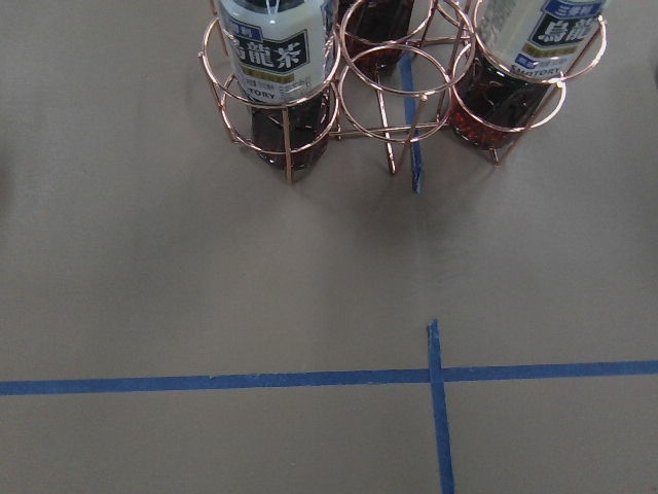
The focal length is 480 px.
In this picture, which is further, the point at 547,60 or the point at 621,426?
the point at 621,426

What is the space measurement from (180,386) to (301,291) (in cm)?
11.3

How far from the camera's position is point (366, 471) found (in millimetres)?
335

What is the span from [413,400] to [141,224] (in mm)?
253

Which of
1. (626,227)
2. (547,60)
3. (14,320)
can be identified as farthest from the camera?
(626,227)

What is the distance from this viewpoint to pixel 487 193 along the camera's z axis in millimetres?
399

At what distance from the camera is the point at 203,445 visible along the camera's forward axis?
339 mm

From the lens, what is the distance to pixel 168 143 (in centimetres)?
40.8

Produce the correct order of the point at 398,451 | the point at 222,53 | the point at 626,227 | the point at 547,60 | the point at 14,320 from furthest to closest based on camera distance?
1. the point at 222,53
2. the point at 626,227
3. the point at 14,320
4. the point at 398,451
5. the point at 547,60

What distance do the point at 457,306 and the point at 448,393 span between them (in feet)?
0.216

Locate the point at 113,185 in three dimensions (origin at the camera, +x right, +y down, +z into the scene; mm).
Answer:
(-179, -53, 396)

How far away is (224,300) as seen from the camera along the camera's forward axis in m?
0.369

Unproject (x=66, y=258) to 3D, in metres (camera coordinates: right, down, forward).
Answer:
(-0.208, 0.007, 0.377)

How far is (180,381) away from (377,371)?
0.146 m

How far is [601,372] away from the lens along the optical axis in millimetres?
358

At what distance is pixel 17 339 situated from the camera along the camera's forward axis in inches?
14.11

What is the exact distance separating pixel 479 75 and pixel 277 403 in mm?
275

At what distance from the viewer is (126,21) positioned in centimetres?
44.4

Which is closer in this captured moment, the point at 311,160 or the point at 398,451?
the point at 398,451

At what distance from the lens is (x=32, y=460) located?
33.4 cm

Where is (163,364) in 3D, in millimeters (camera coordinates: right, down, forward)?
(-123, 85, 354)

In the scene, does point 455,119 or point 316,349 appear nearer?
point 316,349

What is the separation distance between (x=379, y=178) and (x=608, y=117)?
0.213 meters
